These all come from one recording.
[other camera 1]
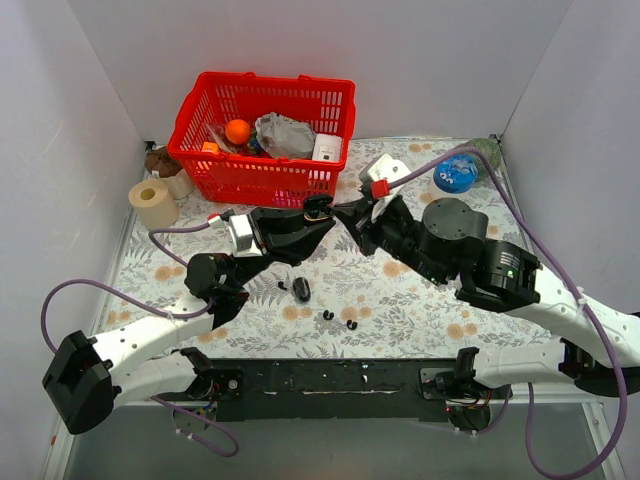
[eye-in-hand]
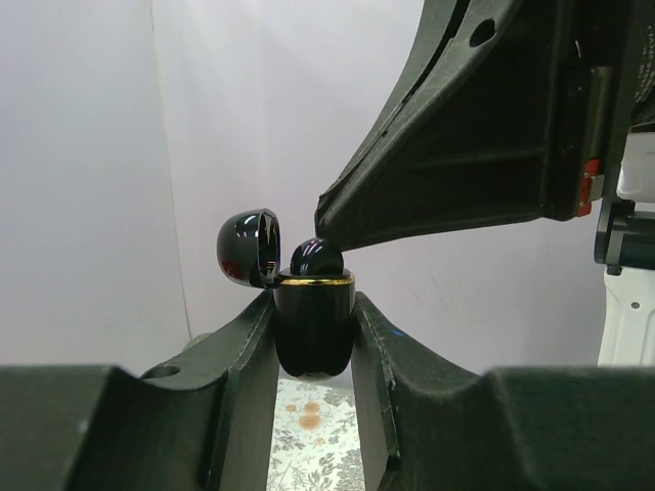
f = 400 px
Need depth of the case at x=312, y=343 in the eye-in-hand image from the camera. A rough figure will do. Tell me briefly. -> Estimated at 107 mm.
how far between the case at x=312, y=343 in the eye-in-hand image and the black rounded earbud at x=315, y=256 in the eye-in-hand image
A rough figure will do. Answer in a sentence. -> I'd say 24 mm.
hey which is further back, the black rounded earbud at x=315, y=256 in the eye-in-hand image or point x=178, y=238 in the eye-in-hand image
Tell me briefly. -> Probably point x=178, y=238 in the eye-in-hand image.
